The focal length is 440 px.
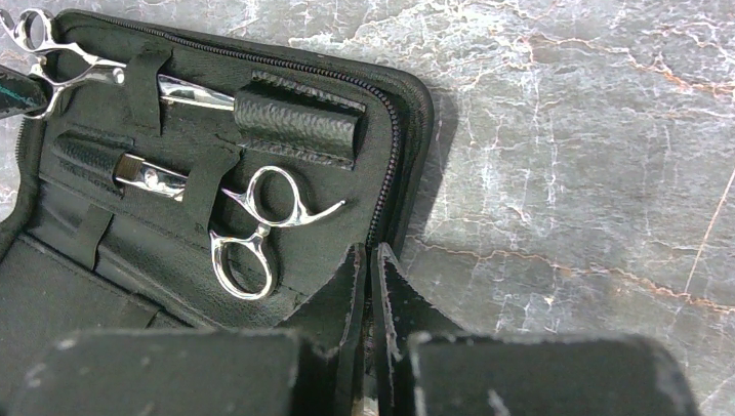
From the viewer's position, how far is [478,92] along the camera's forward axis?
0.150 m

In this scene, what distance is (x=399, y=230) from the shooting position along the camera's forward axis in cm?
15.7

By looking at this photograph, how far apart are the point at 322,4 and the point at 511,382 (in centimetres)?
17.4

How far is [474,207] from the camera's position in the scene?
0.151m

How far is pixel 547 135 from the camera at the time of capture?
0.141m

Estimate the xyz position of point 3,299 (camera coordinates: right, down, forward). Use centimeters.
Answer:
(-19.0, 4.8, 23.3)

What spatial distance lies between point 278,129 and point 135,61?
0.083 metres

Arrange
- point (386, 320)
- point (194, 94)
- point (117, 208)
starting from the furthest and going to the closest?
point (117, 208)
point (194, 94)
point (386, 320)

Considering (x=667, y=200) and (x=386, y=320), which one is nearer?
(x=386, y=320)

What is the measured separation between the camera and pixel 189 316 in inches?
7.53

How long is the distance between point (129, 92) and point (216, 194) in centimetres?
6.9

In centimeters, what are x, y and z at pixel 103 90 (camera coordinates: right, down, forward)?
(-12.8, -5.7, 21.4)

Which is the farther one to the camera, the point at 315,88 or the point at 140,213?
the point at 140,213

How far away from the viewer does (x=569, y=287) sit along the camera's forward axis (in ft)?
0.456

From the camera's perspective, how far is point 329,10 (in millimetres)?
174

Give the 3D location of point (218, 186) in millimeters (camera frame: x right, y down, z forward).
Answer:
(-59, -8, 177)

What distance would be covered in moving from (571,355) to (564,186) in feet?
0.387

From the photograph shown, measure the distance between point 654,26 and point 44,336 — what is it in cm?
28.5

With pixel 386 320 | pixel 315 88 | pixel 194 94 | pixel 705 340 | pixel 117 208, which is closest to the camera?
pixel 386 320

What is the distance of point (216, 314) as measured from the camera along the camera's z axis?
18.6cm

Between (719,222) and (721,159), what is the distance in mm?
18

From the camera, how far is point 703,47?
0.404ft
